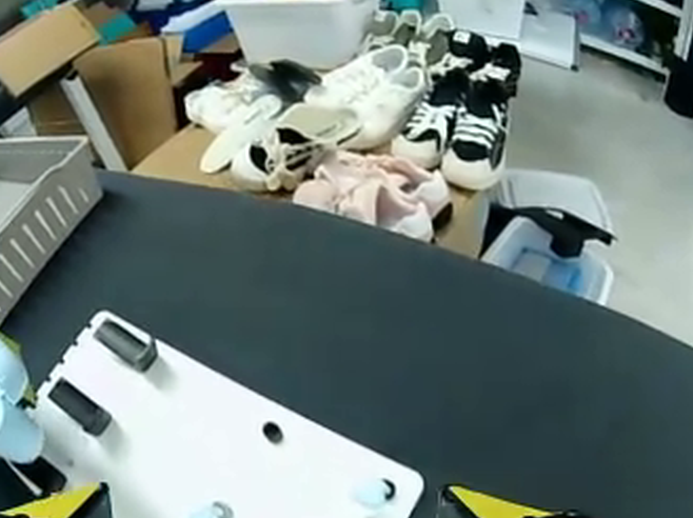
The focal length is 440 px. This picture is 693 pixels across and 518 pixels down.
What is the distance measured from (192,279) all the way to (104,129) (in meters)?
1.373

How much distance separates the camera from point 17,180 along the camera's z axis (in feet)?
1.746

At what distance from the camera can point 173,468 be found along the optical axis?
25.0 cm

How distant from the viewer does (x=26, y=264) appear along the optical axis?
0.382 meters

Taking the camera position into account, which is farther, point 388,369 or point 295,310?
point 295,310

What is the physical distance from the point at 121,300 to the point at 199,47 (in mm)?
1908

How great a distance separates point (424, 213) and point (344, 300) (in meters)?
0.317

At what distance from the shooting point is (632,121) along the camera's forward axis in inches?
74.77

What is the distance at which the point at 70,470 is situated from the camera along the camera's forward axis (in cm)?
24.8

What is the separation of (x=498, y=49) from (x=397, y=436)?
3.455 ft

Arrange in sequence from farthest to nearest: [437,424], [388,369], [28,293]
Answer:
[28,293]
[388,369]
[437,424]

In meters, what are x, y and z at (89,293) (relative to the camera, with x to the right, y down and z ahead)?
(-0.243, 0.027, 0.371)

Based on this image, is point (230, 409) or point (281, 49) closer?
point (230, 409)

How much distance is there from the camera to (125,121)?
1486 millimetres

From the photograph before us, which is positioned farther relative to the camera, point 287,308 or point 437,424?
point 287,308

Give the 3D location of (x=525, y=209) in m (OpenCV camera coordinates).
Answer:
(0.508, -0.152, 1.187)

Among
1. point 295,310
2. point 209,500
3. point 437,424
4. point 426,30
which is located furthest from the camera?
point 426,30

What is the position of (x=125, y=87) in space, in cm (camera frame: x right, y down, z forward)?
(-77.6, -66.7, 140.9)

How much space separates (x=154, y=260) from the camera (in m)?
0.391

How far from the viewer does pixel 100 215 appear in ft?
1.476

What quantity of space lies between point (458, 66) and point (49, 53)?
1.158 metres

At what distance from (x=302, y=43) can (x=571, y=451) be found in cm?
112.9

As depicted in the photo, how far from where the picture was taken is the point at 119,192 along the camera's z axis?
476mm
